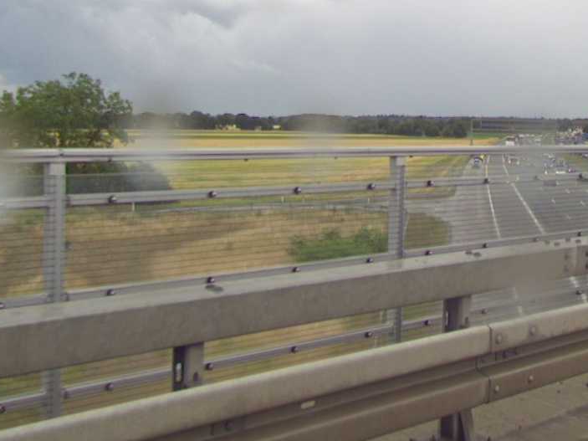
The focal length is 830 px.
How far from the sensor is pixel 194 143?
3.93 m

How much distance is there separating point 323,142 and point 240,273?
41.9 meters

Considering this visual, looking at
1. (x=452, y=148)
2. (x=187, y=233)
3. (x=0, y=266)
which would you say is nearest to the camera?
(x=452, y=148)

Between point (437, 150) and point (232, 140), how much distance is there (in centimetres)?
146

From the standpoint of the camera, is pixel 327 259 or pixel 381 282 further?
pixel 381 282

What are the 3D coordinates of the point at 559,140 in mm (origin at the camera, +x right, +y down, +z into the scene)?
(1856, -531, 5635)

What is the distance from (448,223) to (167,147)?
233ft

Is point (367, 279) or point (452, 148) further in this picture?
point (367, 279)

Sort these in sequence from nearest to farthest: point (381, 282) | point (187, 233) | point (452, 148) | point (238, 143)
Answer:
1. point (238, 143)
2. point (452, 148)
3. point (381, 282)
4. point (187, 233)

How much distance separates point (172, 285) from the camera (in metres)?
45.3

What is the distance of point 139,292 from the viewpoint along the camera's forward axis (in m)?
47.5

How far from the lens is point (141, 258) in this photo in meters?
59.5

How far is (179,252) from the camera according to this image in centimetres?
6168

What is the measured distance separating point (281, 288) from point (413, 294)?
6.95 meters

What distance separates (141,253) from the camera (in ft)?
203

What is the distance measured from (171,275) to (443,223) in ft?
99.8

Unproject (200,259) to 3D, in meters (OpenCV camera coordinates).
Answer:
(-6.29, 2.52, 58.31)

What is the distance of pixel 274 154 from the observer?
4.25 meters

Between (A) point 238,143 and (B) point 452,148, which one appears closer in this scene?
(A) point 238,143

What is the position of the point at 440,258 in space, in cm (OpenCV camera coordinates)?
(981, 238, 5518)

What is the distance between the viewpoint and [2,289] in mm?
50325

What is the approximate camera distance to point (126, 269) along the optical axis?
54.8 metres

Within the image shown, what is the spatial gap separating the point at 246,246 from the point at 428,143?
59.4 meters
